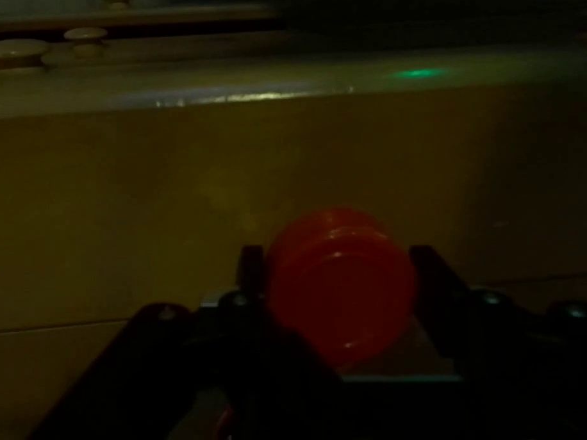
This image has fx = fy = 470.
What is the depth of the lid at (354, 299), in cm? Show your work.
Actual size: about 5.3 cm
Opposite edges: (284, 229), (395, 340)
Apparent size = sqrt((395 - 284)^2 + (340 - 229)^2) = 157 px
Distance = focal length * actual size / apparent size = 470 * 5.3 / 157 = 15.9 cm
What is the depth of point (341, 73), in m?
0.151
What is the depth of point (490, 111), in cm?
15.6
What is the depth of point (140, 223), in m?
0.161
